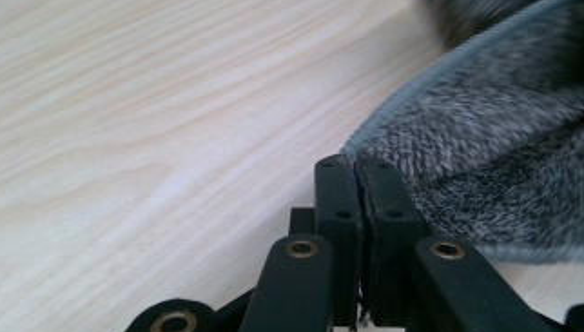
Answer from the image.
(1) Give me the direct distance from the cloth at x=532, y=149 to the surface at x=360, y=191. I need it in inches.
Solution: Somewhere around 2.0 inches.
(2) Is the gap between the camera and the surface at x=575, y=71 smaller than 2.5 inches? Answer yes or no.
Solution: no
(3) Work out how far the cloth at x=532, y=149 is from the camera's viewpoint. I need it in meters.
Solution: Roughly 0.101 meters.
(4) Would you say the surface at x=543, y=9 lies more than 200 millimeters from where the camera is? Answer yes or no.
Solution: no
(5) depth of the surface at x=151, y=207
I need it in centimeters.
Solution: Maybe 13.9 centimeters.
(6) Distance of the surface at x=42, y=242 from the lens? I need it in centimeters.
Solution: Approximately 13.1 centimeters.
